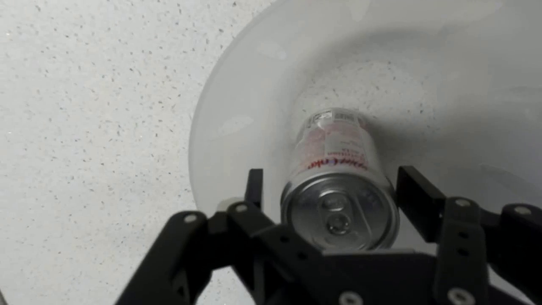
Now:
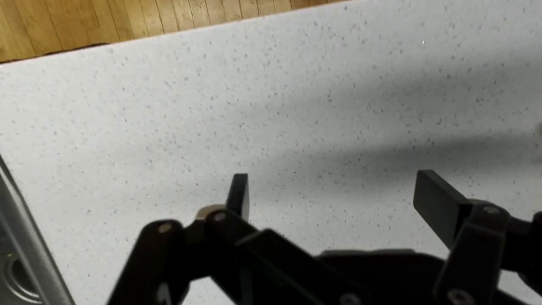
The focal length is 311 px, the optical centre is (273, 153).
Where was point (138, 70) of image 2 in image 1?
out of view
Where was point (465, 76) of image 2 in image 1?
out of view
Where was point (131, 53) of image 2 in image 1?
out of view
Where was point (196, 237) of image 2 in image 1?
on the gripper
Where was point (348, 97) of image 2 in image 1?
out of view
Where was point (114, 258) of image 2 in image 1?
out of view
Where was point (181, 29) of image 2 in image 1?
out of view
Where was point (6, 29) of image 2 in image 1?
out of view
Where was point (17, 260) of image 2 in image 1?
out of view
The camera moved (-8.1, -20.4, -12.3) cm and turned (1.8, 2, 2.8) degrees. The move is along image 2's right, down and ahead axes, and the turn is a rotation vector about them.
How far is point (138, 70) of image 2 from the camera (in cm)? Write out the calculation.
Match in image 1: out of view, so can't triangulate
Depth ≈ 28.4 cm
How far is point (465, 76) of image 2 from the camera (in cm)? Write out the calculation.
Match in image 1: out of view, so can't triangulate
Depth ≈ 26.4 cm
